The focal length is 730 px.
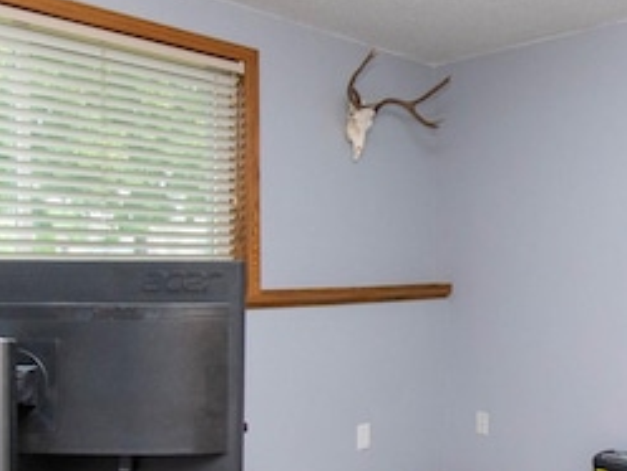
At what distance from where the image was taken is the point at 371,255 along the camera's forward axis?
3.72 m

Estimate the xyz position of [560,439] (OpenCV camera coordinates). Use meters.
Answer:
(1.19, 0.99, 3.31)

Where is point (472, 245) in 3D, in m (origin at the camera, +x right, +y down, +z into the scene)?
(0.86, 0.05, 3.81)

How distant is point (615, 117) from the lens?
314cm

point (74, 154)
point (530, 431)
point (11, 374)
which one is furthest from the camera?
point (530, 431)

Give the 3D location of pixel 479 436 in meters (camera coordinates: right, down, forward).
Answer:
(0.89, 1.07, 3.72)

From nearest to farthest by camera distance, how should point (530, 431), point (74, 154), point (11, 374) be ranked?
point (11, 374) → point (74, 154) → point (530, 431)

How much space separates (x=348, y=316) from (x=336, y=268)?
24 centimetres

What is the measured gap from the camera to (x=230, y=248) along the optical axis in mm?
3304

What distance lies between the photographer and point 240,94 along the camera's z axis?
330 cm

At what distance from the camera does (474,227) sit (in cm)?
380

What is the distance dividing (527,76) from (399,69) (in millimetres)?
699

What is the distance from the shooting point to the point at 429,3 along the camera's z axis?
3.11 m

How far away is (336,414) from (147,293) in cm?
261

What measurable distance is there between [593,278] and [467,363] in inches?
36.1

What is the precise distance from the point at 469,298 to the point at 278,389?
1164 millimetres

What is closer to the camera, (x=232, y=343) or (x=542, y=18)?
(x=232, y=343)

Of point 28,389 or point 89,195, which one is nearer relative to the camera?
point 28,389

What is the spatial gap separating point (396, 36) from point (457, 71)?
52 centimetres

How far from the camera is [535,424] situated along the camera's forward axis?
343 centimetres

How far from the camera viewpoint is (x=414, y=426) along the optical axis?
12.5 ft

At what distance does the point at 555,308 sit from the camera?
11.1ft

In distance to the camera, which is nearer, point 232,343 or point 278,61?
point 232,343
